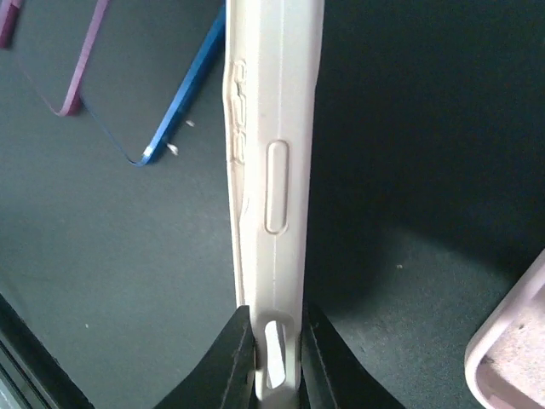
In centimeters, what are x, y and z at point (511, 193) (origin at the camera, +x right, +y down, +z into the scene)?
(7.6, -0.4, 10.4)

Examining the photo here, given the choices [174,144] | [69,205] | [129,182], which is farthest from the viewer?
[69,205]

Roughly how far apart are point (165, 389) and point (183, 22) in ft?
0.688

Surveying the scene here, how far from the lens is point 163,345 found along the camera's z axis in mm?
203

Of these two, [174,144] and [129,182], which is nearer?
[174,144]

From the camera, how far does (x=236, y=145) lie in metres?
0.149

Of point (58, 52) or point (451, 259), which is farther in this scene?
point (58, 52)

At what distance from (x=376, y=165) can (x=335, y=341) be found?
72mm

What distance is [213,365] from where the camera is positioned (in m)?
0.063

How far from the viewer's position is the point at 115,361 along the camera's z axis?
0.233 metres

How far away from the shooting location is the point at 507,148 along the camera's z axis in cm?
10.3

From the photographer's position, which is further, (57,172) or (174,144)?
(57,172)

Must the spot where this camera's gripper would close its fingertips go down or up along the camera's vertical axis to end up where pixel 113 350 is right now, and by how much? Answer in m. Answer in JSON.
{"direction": "down", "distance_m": 0.069}

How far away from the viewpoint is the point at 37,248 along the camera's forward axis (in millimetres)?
265

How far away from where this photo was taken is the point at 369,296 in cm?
13.3

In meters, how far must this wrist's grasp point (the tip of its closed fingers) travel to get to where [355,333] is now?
0.057

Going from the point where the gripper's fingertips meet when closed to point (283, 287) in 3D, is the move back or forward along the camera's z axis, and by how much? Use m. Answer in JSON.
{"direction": "back", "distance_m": 0.022}

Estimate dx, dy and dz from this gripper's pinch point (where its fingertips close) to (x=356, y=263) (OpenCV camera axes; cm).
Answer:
(3.2, -1.0, 3.8)

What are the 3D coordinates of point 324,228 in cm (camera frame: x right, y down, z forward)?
(2.3, 1.0, 13.8)

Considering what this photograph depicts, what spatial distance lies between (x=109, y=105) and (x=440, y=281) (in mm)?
183

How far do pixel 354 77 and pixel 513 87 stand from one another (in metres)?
0.049

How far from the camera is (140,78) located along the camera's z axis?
16.7cm

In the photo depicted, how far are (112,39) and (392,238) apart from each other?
16.9 centimetres

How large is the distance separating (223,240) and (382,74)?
0.102 meters

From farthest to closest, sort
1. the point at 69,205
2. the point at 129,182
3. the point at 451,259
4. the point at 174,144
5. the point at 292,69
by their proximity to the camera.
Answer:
the point at 69,205
the point at 129,182
the point at 174,144
the point at 451,259
the point at 292,69

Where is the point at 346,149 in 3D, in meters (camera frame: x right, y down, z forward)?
(0.030, -0.021, 0.128)

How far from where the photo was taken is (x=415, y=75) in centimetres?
11.2
